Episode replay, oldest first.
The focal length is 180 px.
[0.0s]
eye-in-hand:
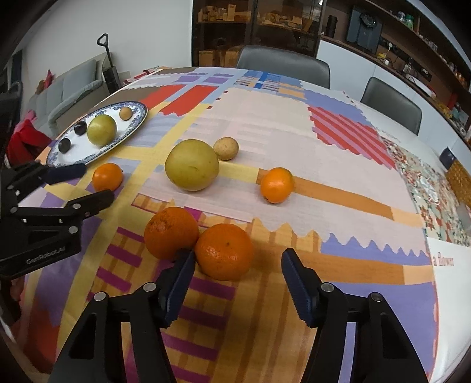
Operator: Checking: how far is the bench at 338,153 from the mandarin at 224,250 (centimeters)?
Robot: 23.8 centimetres
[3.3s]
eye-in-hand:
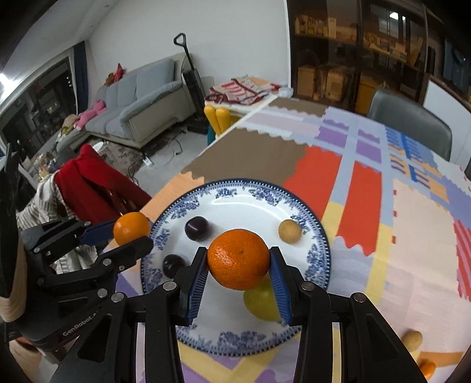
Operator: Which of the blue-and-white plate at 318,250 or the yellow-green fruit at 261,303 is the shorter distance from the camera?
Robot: the yellow-green fruit
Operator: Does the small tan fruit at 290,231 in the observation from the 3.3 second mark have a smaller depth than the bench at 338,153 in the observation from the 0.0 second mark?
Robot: yes
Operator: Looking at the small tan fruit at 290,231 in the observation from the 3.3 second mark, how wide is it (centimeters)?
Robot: 2.8 centimetres
